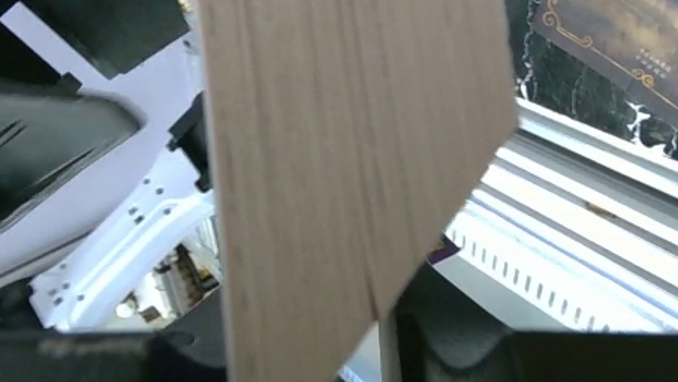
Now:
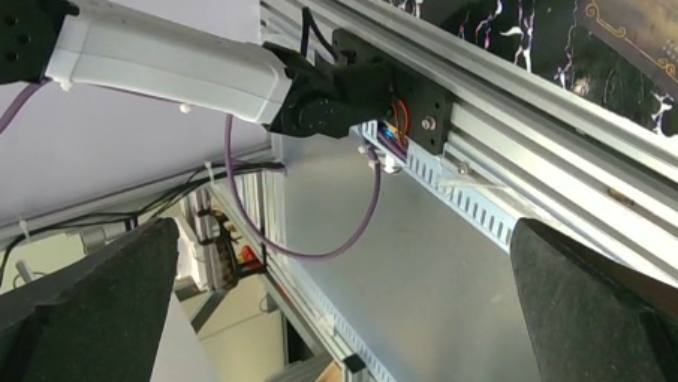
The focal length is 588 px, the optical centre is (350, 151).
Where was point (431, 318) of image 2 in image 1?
hidden
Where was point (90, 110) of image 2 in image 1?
hidden
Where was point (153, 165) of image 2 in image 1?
[90, 213]
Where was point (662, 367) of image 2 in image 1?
on the gripper
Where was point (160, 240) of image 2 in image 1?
on the gripper
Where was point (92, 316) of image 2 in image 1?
on the gripper
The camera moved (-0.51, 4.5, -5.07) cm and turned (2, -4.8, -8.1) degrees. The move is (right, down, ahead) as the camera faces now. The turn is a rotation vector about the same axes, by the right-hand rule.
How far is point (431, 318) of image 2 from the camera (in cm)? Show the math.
Match in image 1: hidden, so can't triangulate
Depth ≈ 68.0 cm
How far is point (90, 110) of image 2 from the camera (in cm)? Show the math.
Match in image 1: hidden, so can't triangulate
Depth ≈ 77.9 cm
